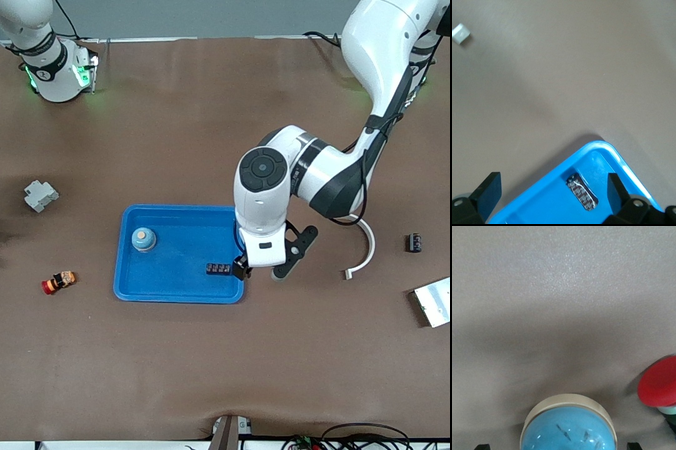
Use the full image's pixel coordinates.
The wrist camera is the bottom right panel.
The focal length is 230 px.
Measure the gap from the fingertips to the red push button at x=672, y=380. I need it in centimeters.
9.2 cm
